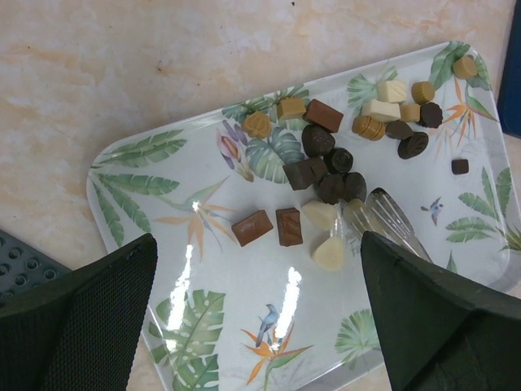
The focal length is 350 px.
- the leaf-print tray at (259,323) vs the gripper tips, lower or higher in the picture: lower
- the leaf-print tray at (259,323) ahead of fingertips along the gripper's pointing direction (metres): 0.047
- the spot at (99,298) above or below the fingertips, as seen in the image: below
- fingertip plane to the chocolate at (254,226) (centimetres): 10.8
